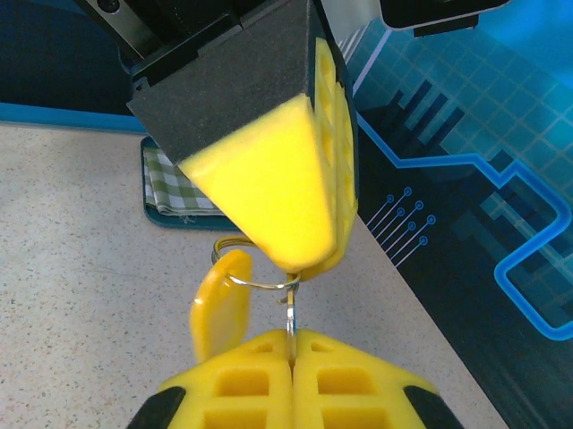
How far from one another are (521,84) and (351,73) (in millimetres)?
362

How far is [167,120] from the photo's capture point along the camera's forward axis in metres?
0.09

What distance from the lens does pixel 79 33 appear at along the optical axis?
1.823 feet

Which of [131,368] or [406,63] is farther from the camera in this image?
[406,63]

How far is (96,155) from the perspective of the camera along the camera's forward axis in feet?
1.89

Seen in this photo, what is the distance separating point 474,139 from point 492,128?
33 millimetres

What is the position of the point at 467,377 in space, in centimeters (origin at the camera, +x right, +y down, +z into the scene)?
(30.3, 26.9, 58.4)

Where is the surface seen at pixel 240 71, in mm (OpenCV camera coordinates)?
(-12, -36, 86)

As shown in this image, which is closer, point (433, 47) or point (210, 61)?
point (210, 61)

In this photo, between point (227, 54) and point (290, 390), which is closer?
point (290, 390)

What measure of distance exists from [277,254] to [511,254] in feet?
1.89

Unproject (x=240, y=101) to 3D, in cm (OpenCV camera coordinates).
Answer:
(-1.1, -2.8, 8.3)

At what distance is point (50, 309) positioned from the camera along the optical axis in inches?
15.33

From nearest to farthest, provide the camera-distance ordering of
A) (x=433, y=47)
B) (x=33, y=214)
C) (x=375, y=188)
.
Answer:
(x=33, y=214) → (x=433, y=47) → (x=375, y=188)

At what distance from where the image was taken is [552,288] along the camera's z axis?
0.50m

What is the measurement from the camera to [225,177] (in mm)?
81

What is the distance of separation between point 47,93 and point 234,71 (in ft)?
2.24

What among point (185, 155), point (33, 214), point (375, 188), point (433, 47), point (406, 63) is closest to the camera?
point (185, 155)

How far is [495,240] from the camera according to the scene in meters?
0.56

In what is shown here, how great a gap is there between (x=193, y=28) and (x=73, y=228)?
45.3 centimetres

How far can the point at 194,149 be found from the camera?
3.27 inches

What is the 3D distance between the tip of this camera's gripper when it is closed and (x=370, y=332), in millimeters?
510

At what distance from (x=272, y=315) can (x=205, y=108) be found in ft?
1.49

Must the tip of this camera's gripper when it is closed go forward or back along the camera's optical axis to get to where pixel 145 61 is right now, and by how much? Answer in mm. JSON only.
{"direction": "forward", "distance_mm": 22}

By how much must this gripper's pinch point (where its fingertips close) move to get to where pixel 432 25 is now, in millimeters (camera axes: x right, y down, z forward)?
(53, -106, 36)

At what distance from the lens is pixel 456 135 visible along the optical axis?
602 mm

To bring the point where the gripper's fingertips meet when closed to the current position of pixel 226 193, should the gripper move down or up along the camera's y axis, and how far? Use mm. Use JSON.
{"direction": "up", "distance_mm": 40}
